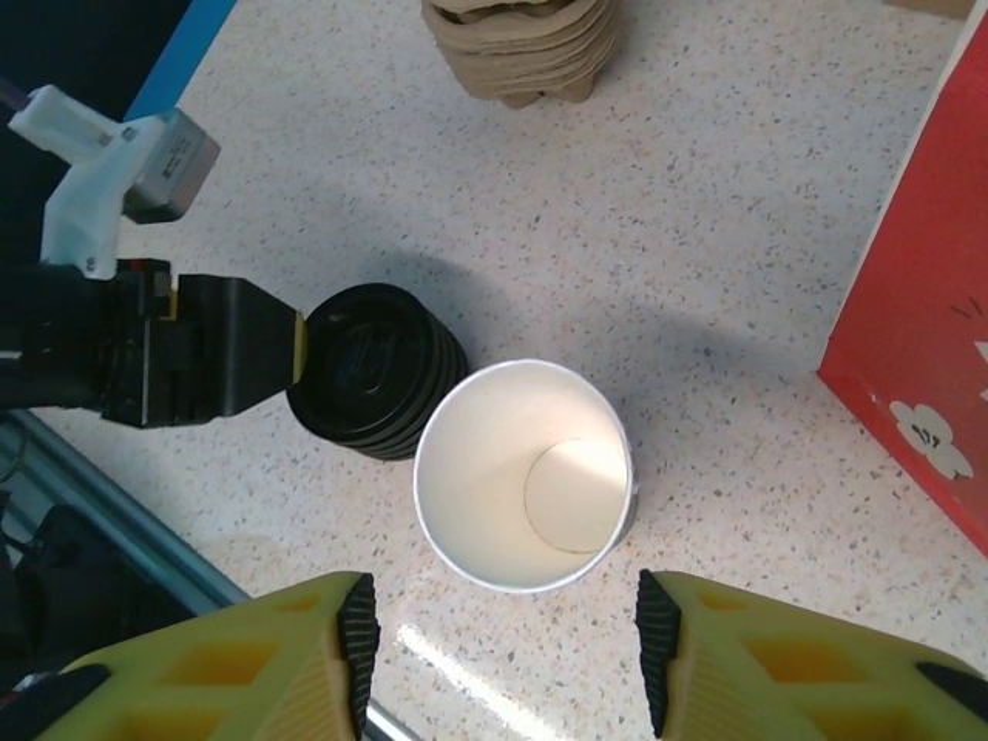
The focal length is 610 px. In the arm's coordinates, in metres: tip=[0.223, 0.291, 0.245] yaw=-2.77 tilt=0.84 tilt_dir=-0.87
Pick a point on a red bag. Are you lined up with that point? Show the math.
Red bag: at (919, 357)
Going straight down, the gripper lands at: (663, 583)
Error right in the image: about 0.101 m
Error up in the image: about 0.071 m
Image right, in the arm's axes = (cos(yaw), sin(yaw)) = (cos(-2.77), sin(-2.77)) = (-0.932, -0.363)
Image up, in the arm's axes = (-sin(yaw), cos(yaw)) = (0.363, -0.932)
Move = error right * image right + error up * image up = 0.101 * (-0.932, -0.363) + 0.071 * (0.363, -0.932) = (-0.068, -0.103) m
Goal = tip + move = (0.223, 0.291) + (-0.068, -0.103) = (0.155, 0.188) m
Distance to move = sqrt((-0.068)^2 + (-0.103)^2) = 0.123 m
Lined up (within 0.02 m)? 0.123 >= 0.02, so no
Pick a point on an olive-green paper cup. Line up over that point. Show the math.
Olive-green paper cup: at (525, 476)
Going straight down, the gripper lands at: (663, 583)
Error right in the image: about -0.068 m
Error up in the image: about 0.058 m
Image right, in the arm's axes = (cos(yaw), sin(yaw)) = (cos(-2.77), sin(-2.77)) = (-0.932, -0.363)
Image up, in the arm's axes = (-sin(yaw), cos(yaw)) = (0.363, -0.932)
Move = error right * image right + error up * image up = -0.068 * (-0.932, -0.363) + 0.058 * (0.363, -0.932) = (0.084, -0.029) m
Goal = tip + move = (0.223, 0.291) + (0.084, -0.029) = (0.307, 0.262) m
Distance to move = sqrt(0.084^2 + (-0.029)^2) = 0.089 m
Already lined up (within 0.02 m)? 0.089 >= 0.02, so no
